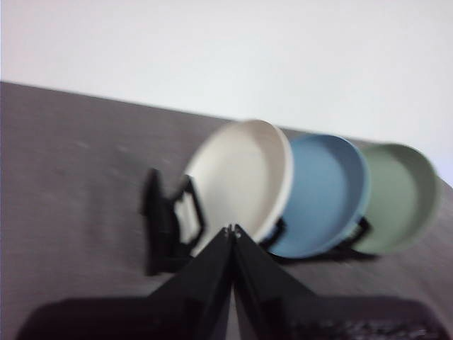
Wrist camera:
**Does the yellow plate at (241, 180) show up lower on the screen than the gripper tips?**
No.

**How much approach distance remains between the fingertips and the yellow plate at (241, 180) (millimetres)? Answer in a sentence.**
The fingertips would come level with the yellow plate at (241, 180) after a forward move of 306mm.

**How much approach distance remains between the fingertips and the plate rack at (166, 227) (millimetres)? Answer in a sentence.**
The fingertips would come level with the plate rack at (166, 227) after a forward move of 214mm.

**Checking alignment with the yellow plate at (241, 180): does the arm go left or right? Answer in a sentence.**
Relative to the gripper, the yellow plate at (241, 180) is on the right.

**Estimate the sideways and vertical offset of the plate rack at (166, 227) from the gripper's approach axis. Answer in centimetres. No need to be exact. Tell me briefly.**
Shift 8cm left and 12cm down.

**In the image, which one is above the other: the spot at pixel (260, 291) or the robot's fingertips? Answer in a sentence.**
In the image, the robot's fingertips are above the spot at pixel (260, 291).

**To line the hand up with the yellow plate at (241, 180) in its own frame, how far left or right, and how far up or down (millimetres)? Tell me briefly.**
The gripper should go 12mm right and 97mm down.

